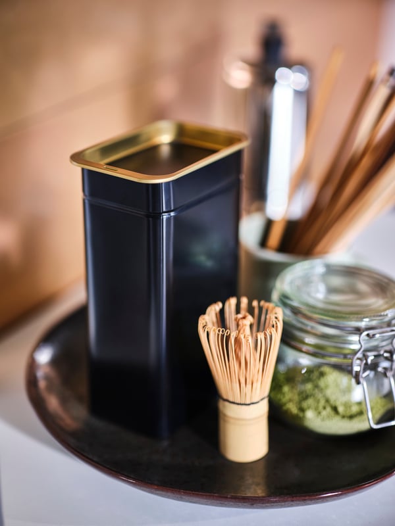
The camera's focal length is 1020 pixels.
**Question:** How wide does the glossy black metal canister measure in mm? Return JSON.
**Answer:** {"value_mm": 93}

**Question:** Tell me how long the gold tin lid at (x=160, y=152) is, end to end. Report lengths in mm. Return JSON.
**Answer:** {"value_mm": 112}

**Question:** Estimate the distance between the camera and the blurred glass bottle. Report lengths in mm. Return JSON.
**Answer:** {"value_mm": 960}

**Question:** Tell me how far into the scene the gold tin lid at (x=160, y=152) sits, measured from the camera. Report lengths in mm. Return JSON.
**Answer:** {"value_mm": 658}

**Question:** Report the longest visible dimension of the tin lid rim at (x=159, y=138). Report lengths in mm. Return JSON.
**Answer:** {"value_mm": 110}

